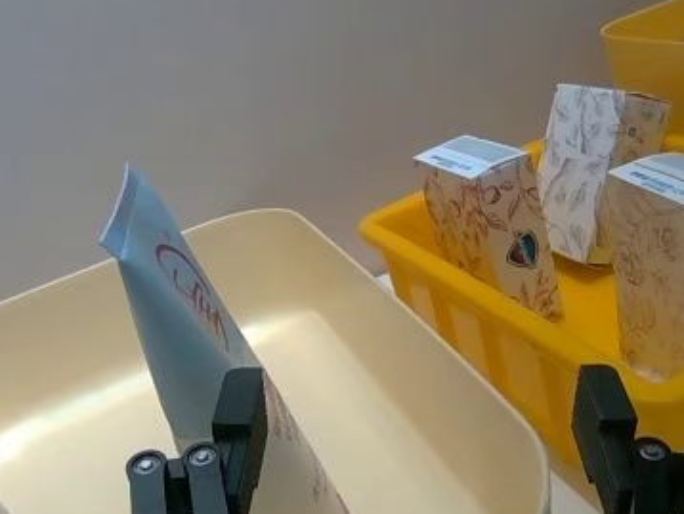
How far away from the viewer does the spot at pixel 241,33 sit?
0.453 m.

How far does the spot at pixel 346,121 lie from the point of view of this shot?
0.492 m.

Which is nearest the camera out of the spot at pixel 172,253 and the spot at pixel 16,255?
The spot at pixel 172,253.

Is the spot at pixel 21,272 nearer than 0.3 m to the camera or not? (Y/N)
N.

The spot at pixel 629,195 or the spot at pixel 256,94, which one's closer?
The spot at pixel 629,195.

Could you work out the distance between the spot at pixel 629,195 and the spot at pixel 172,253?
0.187 m.

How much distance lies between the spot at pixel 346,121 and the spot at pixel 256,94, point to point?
0.062 m.

